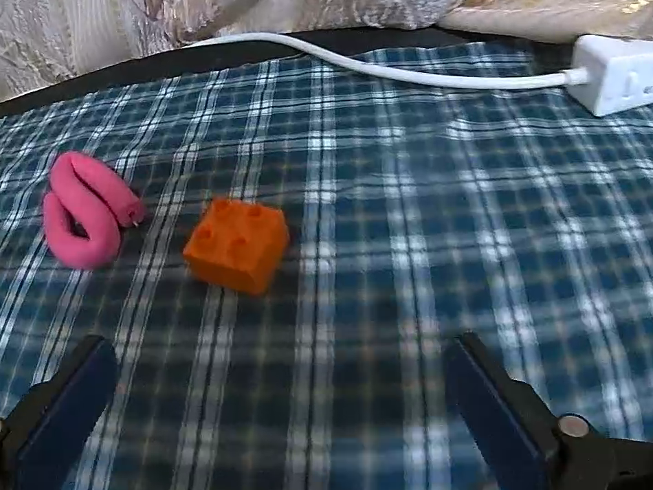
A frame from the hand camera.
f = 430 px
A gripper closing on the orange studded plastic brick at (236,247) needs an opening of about 4 cm.
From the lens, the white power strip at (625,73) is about 18 cm away.
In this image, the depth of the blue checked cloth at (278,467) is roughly 12 cm.
